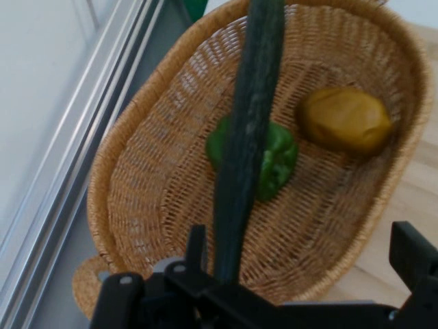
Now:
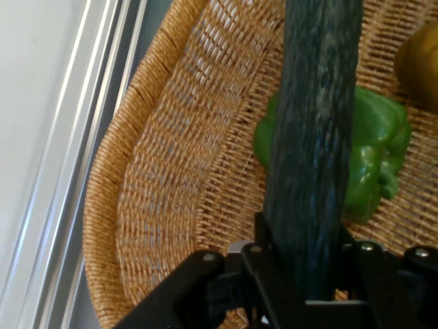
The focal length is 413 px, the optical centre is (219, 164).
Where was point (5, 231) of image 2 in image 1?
[8, 202]
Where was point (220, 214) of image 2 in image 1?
[179, 193]
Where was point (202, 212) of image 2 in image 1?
[167, 191]
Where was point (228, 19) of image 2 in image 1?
[201, 71]
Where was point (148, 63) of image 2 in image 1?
[145, 89]
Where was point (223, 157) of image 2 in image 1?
[185, 158]
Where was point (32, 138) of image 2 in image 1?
[39, 135]
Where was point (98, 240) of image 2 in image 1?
[98, 193]
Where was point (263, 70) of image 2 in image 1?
[220, 106]
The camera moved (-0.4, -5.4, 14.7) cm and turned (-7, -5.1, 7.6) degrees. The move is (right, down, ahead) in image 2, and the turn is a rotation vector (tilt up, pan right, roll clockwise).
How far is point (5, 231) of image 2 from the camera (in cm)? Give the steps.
Same point in image 1: (8, 202)
Lens distortion: small
Corrected for the turn = (8, 202) rotated by (7, 5.1, -7.6) degrees = (57, 175)
Disparity in y = 175 - 231 = -56 px
Pixels from centre = 175 - 164 = 11 px
Depth = (focal length * move down - pixels from centre * move ahead) / disparity = (413 * (-5.4) - 11 * 14.7) / (-56) = (-2230.2 - 161.7) / (-56) = -2391.9 / (-56) = 42.7 cm
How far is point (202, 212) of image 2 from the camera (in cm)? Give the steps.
Same point in image 1: (167, 191)
Lens distortion: small
Corrected for the turn = (167, 191) rotated by (7, 5.1, -7.6) degrees = (205, 145)
Disparity in y = 145 - 212 = -67 px
Pixels from centre = 145 - 164 = -19 px
Depth = (focal length * move down - pixels from centre * move ahead) / disparity = (413 * (-5.4) - (-19) * 14.7) / (-67) = (-2230.2 - (-279.3)) / (-67) = -1950.9 / (-67) = 29.1 cm
